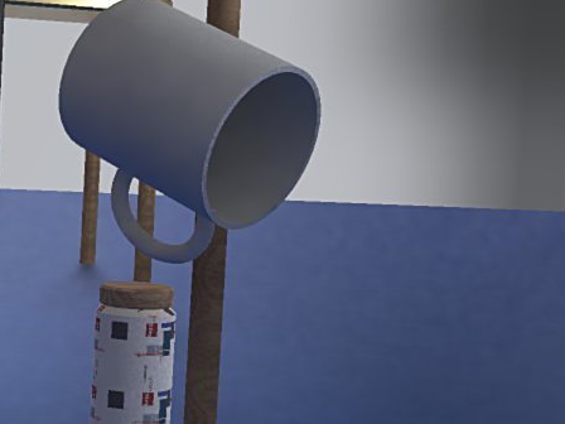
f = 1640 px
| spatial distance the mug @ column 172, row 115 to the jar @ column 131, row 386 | 1.5 feet |
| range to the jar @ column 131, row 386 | 4.0 feet |
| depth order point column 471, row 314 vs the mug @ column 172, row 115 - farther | point column 471, row 314 |
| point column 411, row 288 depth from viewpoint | 9.4 feet |
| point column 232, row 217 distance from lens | 2.8 feet |
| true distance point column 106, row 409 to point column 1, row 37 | 1.6 feet |
